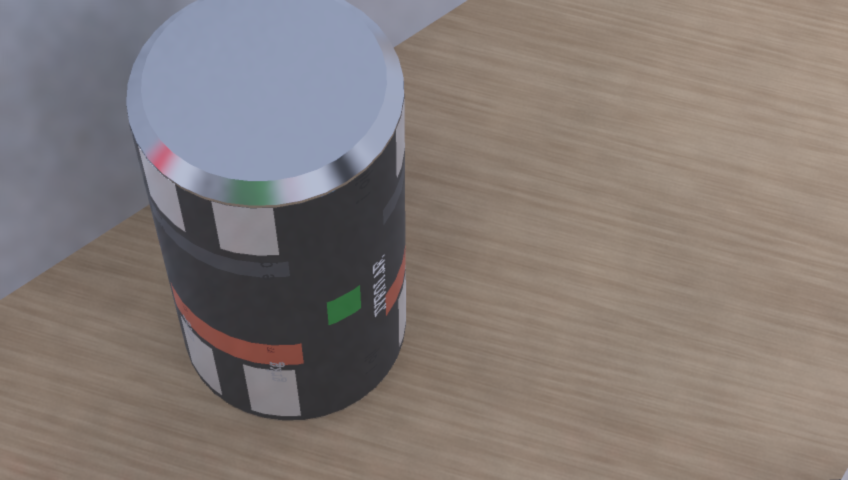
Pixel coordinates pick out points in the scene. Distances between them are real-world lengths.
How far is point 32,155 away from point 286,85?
10.5cm

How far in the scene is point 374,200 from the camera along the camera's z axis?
39.0 cm

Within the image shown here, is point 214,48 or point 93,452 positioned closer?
point 214,48

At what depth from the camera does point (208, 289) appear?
0.410m

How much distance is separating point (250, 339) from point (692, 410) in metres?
0.135

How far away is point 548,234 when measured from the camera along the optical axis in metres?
0.504

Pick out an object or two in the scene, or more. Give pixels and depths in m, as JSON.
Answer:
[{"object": "can", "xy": [278, 197], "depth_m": 0.368}]

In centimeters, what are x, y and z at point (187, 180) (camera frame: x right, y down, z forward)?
(-5.4, -1.4, 37.0)

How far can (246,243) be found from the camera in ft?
1.257

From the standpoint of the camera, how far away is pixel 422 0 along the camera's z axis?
53.4cm

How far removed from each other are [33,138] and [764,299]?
221 millimetres

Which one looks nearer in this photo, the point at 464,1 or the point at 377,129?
the point at 377,129

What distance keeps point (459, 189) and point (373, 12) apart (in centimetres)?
6.4

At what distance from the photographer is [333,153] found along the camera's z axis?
1.219 ft

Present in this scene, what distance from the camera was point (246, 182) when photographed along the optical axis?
1.206 ft

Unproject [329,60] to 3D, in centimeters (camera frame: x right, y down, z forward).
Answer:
(-2.2, -4.3, 38.6)

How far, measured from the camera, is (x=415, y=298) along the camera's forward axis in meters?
0.492

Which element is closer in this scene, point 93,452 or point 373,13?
point 93,452
